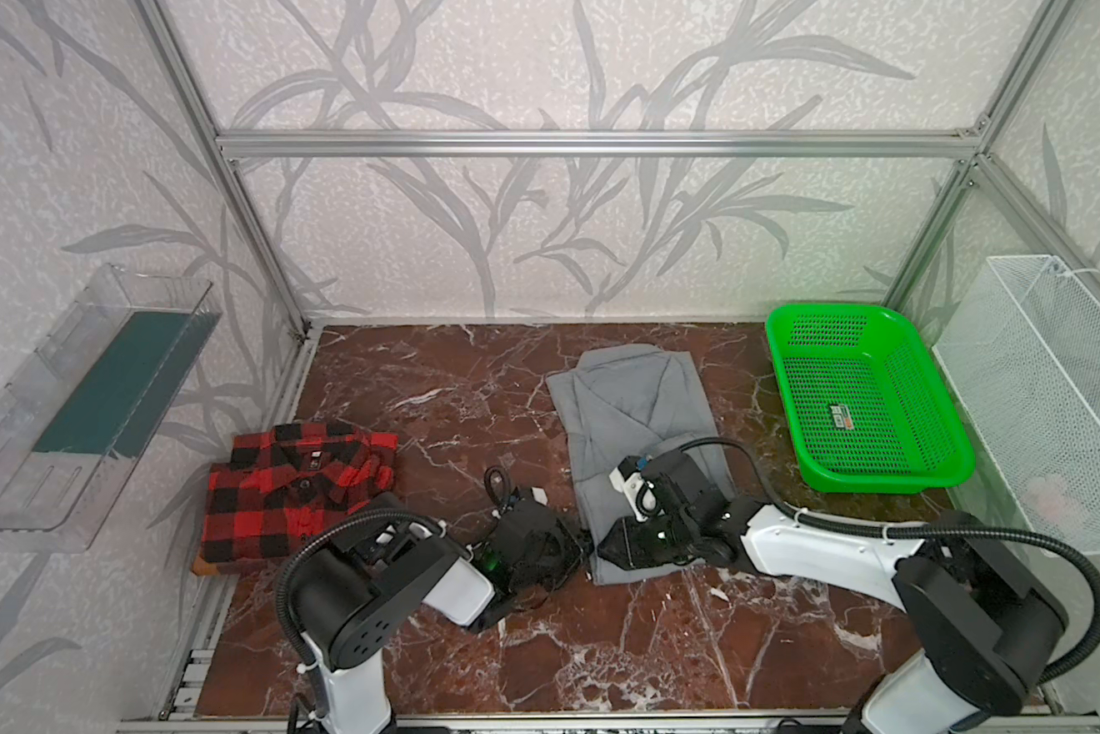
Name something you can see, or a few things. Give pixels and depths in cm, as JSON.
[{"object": "green plastic basket", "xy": [871, 408], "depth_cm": 111.1}, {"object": "white wire mesh basket", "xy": [1064, 442], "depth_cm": 81.7}, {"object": "pink item in wire basket", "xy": [1045, 495], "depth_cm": 75.8}]
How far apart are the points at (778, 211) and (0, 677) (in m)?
1.233
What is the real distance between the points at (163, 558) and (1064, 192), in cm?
136.7
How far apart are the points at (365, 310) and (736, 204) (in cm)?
76.1
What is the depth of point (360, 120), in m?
0.962
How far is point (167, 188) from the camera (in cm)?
89.1
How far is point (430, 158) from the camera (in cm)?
102.0
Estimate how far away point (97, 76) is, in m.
0.756
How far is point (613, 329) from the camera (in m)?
1.239
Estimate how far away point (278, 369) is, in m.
1.227
